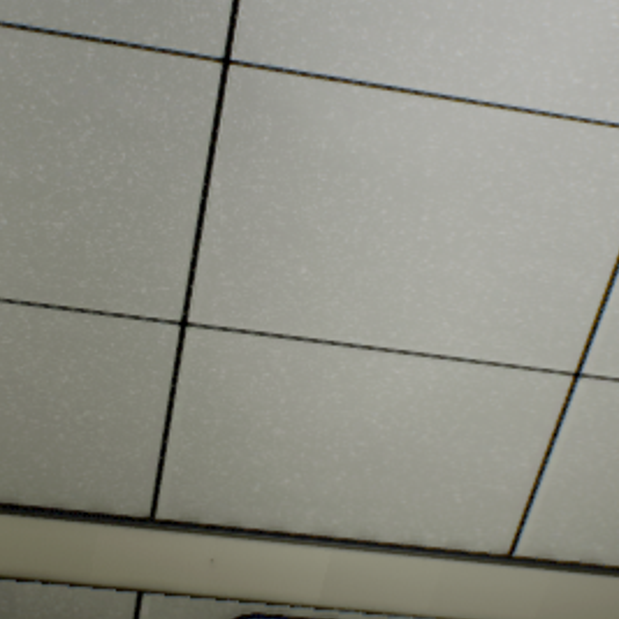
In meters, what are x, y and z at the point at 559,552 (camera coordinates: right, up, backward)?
(0.55, -0.55, -1.79)

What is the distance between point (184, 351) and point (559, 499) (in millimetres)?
903

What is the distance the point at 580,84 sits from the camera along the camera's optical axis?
141cm

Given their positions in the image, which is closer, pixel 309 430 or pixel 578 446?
pixel 309 430

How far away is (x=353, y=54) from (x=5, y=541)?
1.16 m

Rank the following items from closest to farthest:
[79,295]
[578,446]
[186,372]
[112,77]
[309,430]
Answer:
[112,77] → [79,295] → [186,372] → [309,430] → [578,446]

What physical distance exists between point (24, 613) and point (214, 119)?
116cm

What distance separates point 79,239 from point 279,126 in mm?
415

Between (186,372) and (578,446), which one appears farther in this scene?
(578,446)

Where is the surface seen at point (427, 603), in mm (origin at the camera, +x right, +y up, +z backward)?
(247, -656, -1708)

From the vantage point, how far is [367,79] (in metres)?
1.33

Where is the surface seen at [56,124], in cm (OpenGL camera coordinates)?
(-45, 32, -124)

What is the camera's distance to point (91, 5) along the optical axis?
3.91 feet

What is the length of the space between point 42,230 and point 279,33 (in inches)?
21.3

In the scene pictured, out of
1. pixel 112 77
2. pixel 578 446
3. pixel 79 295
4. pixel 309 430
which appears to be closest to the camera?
pixel 112 77

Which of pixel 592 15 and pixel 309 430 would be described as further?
pixel 309 430

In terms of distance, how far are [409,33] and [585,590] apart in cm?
127

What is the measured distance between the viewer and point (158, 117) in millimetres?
1276

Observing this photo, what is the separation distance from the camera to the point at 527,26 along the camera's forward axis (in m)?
1.36

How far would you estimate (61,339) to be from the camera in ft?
4.52

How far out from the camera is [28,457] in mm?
1450

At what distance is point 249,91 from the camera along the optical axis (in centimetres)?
129

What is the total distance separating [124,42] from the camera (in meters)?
1.22
